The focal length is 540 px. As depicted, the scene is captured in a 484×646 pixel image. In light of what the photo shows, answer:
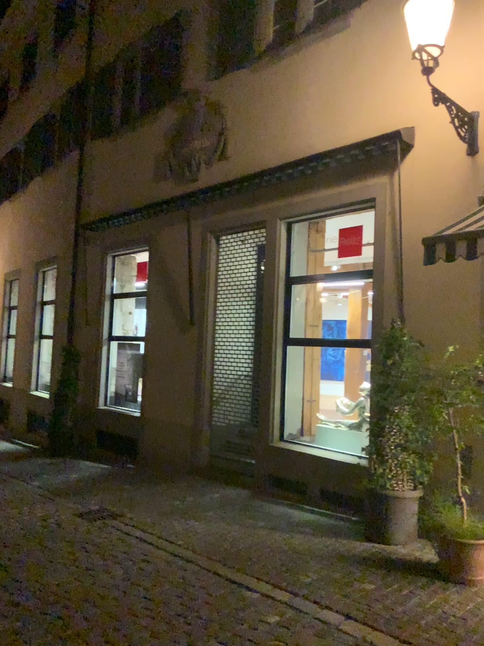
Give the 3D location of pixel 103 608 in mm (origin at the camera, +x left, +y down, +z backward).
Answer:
(960, 2035, -3736)

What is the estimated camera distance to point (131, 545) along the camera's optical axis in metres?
4.87

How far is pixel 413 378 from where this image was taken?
4418 millimetres

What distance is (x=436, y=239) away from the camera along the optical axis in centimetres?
428

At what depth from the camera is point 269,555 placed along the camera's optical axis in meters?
4.72

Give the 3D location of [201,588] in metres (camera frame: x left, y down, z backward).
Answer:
(0.30, 2.09, -4.12)

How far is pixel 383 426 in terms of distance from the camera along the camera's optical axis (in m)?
4.92

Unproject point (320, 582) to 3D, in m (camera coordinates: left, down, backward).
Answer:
(-0.62, 2.09, -4.20)

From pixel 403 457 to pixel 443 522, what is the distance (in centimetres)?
59

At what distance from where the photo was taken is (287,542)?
497 centimetres

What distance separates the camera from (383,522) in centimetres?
475

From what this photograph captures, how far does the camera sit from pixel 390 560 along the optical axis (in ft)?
14.7

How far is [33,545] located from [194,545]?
4.66ft

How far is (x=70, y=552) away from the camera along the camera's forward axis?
462 centimetres
